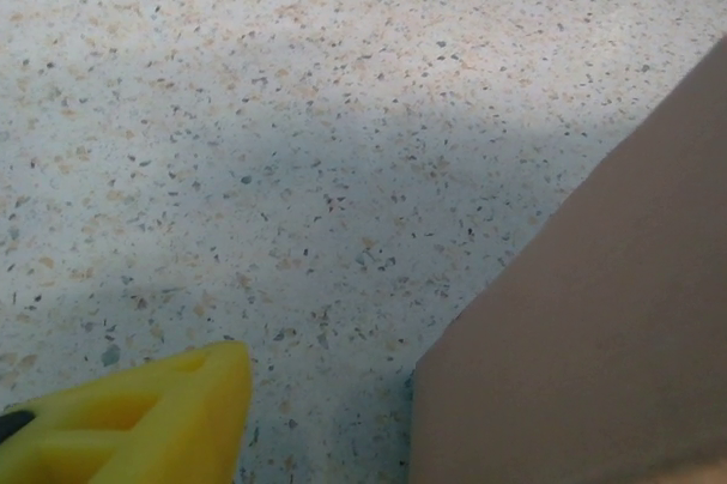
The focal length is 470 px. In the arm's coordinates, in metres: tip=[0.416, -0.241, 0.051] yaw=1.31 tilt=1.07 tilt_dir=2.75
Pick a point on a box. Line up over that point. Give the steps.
Box: pixel (526, 399)
Going straight down, the gripper lands at: (341, 400)
Error right in the image ≈ 0.017 m
Error up in the image ≈ -0.009 m
Image right, in the arm's axes = (cos(yaw), sin(yaw)) = (cos(1.31), sin(1.31)) = (0.258, 0.966)
Image up, in the arm's axes = (-sin(yaw), cos(yaw)) = (-0.966, 0.258)
Move = error right × image right + error up × image up = 0.017 × (0.258, 0.966) + (-0.009) × (-0.966, 0.258) = (0.013, 0.014) m
Target = tip + move = (0.416, -0.241) + (0.013, 0.014) = (0.429, -0.227) m
Length of the move = √(0.013² + 0.014²) = 0.019 m
Lined up before moving (within 0.02 m)? 0.019 < 0.02, so yes
